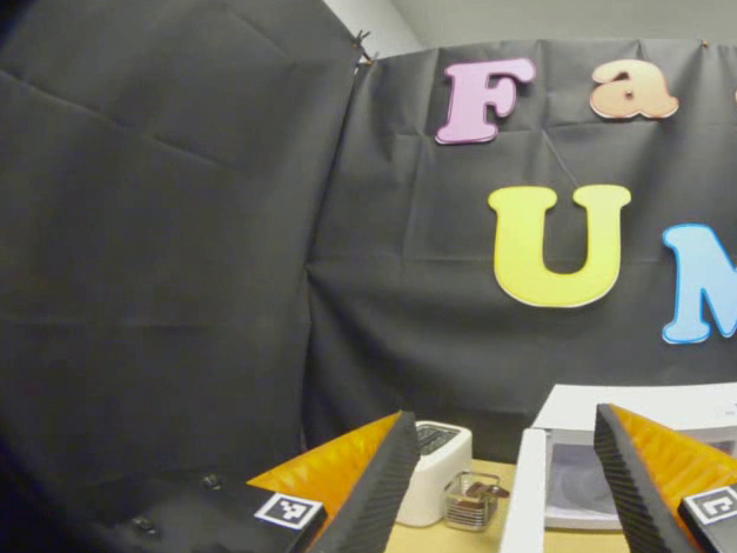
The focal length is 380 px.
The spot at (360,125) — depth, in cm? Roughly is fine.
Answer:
I'd say 113 cm.
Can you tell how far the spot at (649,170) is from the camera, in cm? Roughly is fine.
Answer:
Approximately 69 cm.
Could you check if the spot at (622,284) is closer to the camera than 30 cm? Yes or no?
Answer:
no
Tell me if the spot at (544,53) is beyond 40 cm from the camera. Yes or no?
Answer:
yes
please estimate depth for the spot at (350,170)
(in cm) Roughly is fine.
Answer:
The camera is 110 cm from the spot at (350,170).
